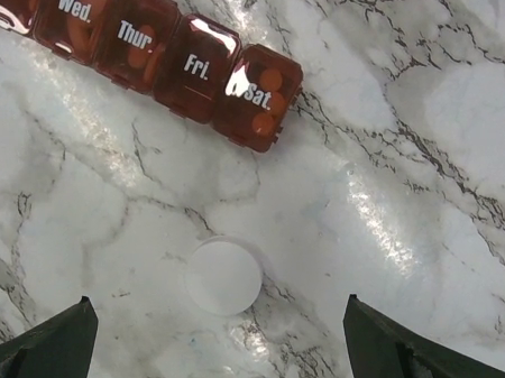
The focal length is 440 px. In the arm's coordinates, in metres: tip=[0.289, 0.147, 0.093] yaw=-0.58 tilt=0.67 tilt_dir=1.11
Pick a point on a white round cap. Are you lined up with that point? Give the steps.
White round cap: pixel (225, 275)
Spot straight below the gripper: (237, 266)
Error right in the picture ~ -0.005 m
Error up in the picture ~ -0.005 m
Picture right, in the arm's axes = (cos(yaw), sin(yaw)) = (cos(-0.58), sin(-0.58)) = (0.836, -0.548)
Picture up, in the arm's axes = (-sin(yaw), cos(yaw)) = (0.548, 0.836)
Move = error right * picture right + error up * picture up = -0.005 * (0.836, -0.548) + (-0.005) * (0.548, 0.836) = (-0.007, -0.001) m
New position = tip + move = (0.289, 0.147) + (-0.007, -0.001) = (0.282, 0.146) m
Length of the move = sqrt((-0.007)**2 + (-0.001)**2) = 0.007 m
Lined up (within 0.02 m)? 0.007 < 0.02, so yes
